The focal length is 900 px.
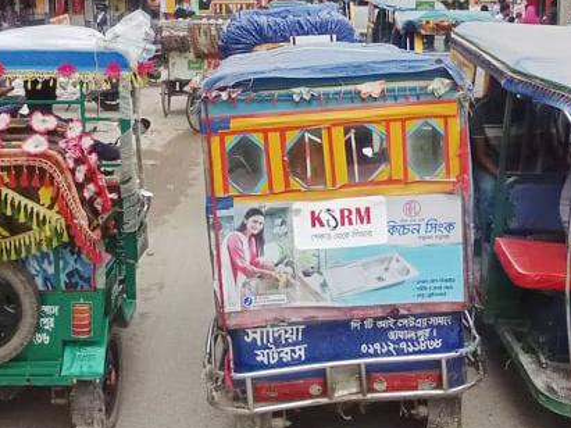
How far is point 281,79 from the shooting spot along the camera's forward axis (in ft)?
14.9

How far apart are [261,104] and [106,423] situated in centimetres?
205

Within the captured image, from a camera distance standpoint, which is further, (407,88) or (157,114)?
(157,114)

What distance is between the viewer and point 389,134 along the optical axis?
181 inches

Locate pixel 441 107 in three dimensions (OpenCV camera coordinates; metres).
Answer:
(0.80, -0.54, 4.57)

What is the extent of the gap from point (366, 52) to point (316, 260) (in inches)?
51.7

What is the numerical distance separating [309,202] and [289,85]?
0.60 metres

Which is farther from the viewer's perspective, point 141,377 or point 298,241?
point 141,377

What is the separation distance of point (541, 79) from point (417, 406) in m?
1.91

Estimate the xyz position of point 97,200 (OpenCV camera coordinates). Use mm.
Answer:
(-1018, -72, 4897)

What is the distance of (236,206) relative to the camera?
4.61 m

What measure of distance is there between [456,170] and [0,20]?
60.0 feet

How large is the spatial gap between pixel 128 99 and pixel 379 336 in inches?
99.6

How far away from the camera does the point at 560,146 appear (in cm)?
648

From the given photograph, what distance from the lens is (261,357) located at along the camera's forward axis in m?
4.71

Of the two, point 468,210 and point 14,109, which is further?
point 14,109

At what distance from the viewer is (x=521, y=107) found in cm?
702

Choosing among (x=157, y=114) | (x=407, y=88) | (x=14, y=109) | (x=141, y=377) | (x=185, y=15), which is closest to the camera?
(x=407, y=88)

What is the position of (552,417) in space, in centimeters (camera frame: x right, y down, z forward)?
(162, 124, 548)

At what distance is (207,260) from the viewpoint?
865 cm

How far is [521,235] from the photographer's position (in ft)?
20.0

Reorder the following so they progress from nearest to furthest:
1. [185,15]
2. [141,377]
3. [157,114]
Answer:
[141,377] < [157,114] < [185,15]

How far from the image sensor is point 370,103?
457 cm
